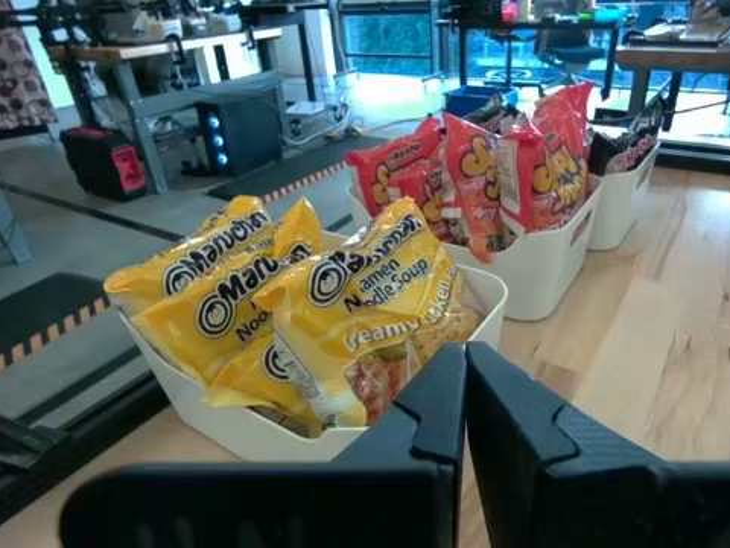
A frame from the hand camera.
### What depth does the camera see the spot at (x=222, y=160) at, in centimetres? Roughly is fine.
369 centimetres

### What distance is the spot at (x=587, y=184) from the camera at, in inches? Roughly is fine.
15 inches

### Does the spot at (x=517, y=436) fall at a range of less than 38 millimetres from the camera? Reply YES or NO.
NO

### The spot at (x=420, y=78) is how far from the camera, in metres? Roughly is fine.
5.38 metres

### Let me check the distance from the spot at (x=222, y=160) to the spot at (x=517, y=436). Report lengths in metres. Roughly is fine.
3.87 metres

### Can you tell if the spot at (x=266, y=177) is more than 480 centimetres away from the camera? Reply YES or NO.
NO

